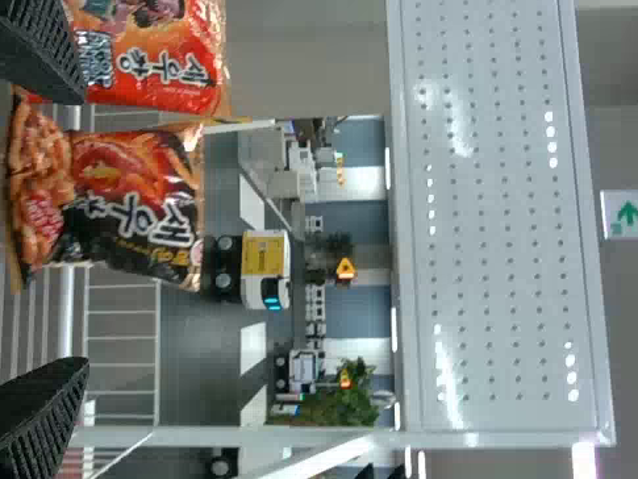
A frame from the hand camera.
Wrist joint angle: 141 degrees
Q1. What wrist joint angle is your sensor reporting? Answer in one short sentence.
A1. My wrist joint angle reads 141 degrees.

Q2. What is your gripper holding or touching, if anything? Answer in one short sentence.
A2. My gripper doesn't seem to be holding anything, though one finger overlaps the red snack bag in view.

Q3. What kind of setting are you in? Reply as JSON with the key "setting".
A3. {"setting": "indoor space with wire racks and wheeled robots"}

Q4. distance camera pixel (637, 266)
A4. about 93.6 in

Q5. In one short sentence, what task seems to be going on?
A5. I seem to be handling snack bags at a wire rack.

